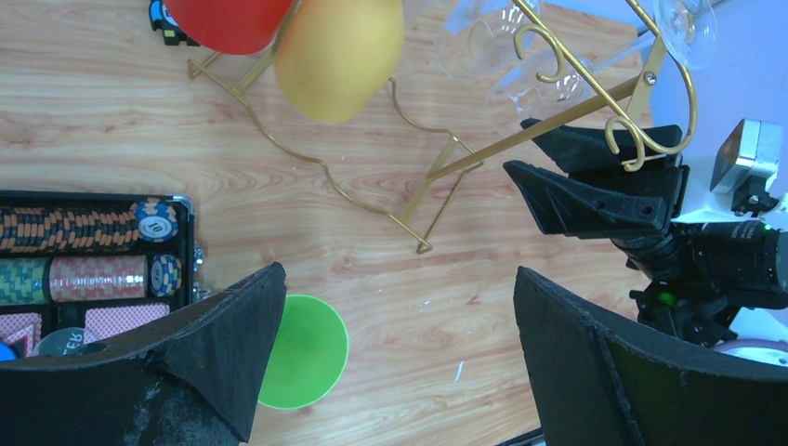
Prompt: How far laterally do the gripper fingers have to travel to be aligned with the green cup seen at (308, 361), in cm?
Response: Approximately 7.7 centimeters to the left.

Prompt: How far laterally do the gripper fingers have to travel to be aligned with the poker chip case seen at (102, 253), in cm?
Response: Approximately 27.2 centimeters to the left.

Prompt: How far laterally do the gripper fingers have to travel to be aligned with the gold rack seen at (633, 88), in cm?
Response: Approximately 15.2 centimeters to the right.

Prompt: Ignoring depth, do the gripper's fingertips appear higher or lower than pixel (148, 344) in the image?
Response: In the image, the gripper's fingertips appear higher than pixel (148, 344).

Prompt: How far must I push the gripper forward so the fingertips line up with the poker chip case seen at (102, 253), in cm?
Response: Something like 12.8 centimeters.

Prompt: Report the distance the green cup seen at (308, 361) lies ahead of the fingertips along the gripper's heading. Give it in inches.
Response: The green cup seen at (308, 361): 1.6 inches.

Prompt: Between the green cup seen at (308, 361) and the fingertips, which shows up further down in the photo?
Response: The green cup seen at (308, 361) is further down in the photo.

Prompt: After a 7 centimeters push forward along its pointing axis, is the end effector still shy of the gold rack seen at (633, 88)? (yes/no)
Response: Yes

